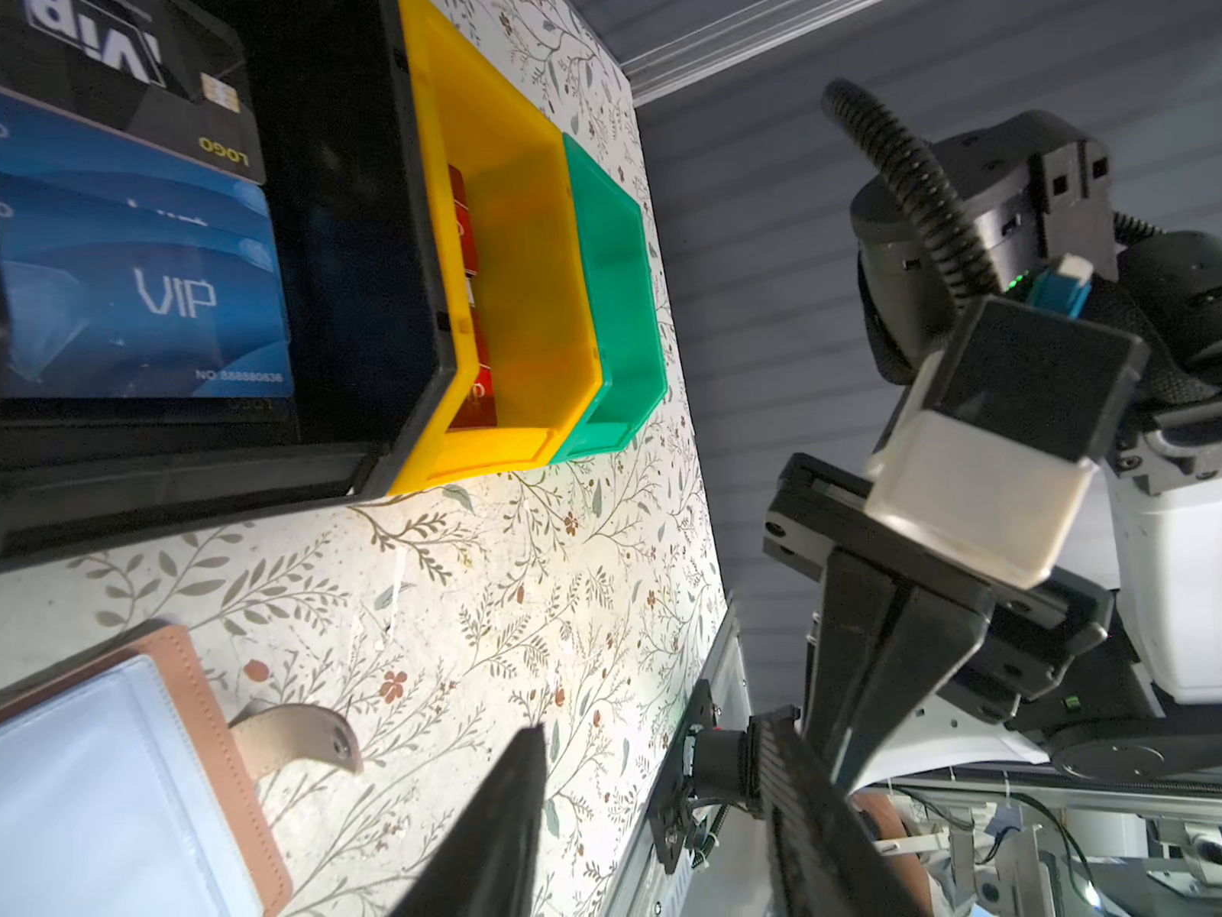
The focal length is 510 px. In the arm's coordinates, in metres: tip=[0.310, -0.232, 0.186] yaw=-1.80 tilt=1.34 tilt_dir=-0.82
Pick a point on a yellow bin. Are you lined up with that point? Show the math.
Yellow bin: pixel (506, 237)
Spot straight below the gripper: (145, 746)
Gap right in the picture ≈ 0.065 m
Gap up in the picture ≈ 0.246 m
Picture right, in the arm's axes = (cos(yaw), sin(yaw)) = (cos(-1.80), sin(-1.80)) = (-0.227, -0.974)
Picture up, in the arm's axes = (-sin(yaw), cos(yaw)) = (0.974, -0.227)
Move = gap right · picture right + gap up · picture up = 0.065 · (-0.227, -0.974) + 0.246 · (0.974, -0.227) = (0.225, -0.119) m
New position = tip + move = (0.310, -0.232) + (0.225, -0.119) = (0.535, -0.351) m
Length of the move = √(0.225² + (-0.119)²) = 0.255 m
Lined up (within 0.02 m)? 0.255 ≥ 0.02, so no
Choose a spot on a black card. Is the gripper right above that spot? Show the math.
Black card: pixel (149, 102)
Spot straight below the gripper: (145, 746)
Gap right in the picture ≈ -0.072 m
Gap up in the picture ≈ 0.168 m
Picture right, in the arm's axes = (cos(yaw), sin(yaw)) = (cos(-1.80), sin(-1.80)) = (-0.227, -0.974)
Picture up, in the arm's axes = (-sin(yaw), cos(yaw)) = (0.974, -0.227)
Move = gap right · picture right + gap up · picture up = -0.072 · (-0.227, -0.974) + 0.168 · (0.974, -0.227) = (0.180, 0.032) m
New position = tip + move = (0.310, -0.232) + (0.180, 0.032) = (0.490, -0.200) m
Length of the move = √(0.180² + 0.032²) = 0.183 m
Lined up (within 0.02 m)? 0.183 ≥ 0.02, so no
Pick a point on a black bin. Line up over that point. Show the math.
Black bin: pixel (363, 237)
Spot straight below the gripper: (145, 746)
Gap right in the picture ≈ -0.016 m (measured in the arm's xy plane; from this camera angle, the point appears right of the landing spot)
Gap up in the picture ≈ 0.157 m
Picture right, in the arm's axes = (cos(yaw), sin(yaw)) = (cos(-1.80), sin(-1.80)) = (-0.227, -0.974)
Picture up, in the arm's axes = (-sin(yaw), cos(yaw)) = (0.974, -0.227)
Move = gap right · picture right + gap up · picture up = -0.016 · (-0.227, -0.974) + 0.157 · (0.974, -0.227) = (0.157, -0.020) m
New position = tip + move = (0.310, -0.232) + (0.157, -0.020) = (0.467, -0.252) m
Length of the move = √(0.157² + (-0.020)²) = 0.158 m
Already lined up (within 0.02 m)? 0.158 ≥ 0.02, so no
